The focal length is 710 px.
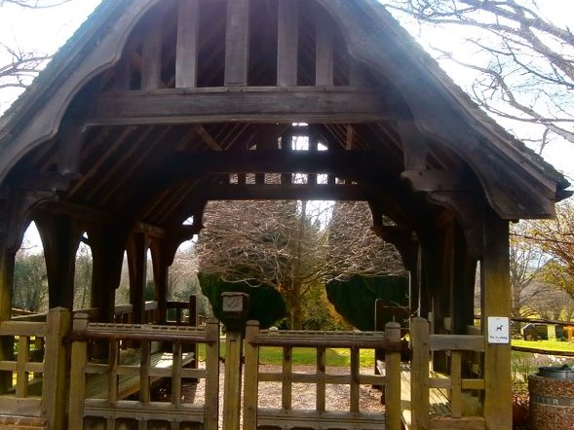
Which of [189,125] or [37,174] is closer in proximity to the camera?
[37,174]

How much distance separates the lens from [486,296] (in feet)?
20.7

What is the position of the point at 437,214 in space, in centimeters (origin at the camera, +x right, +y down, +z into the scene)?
(193, -1, 935)

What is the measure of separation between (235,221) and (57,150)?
13.3 meters

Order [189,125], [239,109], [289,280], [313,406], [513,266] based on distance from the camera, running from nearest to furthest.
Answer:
[239,109]
[189,125]
[313,406]
[289,280]
[513,266]

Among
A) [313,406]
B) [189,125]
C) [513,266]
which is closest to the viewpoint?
[189,125]

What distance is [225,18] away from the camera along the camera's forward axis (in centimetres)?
805

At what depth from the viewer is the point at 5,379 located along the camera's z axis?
655cm

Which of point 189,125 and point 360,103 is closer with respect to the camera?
point 360,103

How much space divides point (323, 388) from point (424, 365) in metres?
0.89

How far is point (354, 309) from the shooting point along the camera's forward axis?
2071 centimetres

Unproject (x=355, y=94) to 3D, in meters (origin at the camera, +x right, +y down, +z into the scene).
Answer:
(0.60, -1.06, 6.27)

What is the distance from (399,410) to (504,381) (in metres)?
0.93

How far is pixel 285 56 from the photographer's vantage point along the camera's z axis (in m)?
6.24

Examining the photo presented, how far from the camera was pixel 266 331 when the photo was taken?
644 cm

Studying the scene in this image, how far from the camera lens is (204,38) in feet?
26.4

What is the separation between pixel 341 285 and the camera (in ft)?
68.7

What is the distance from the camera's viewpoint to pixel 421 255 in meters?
9.80

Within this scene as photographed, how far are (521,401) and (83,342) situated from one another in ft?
17.1

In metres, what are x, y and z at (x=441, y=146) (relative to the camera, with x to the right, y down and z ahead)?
(1.33, -0.60, 6.19)

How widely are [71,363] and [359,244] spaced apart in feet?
43.9

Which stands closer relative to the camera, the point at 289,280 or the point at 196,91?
the point at 196,91

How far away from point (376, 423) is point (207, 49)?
4712 mm
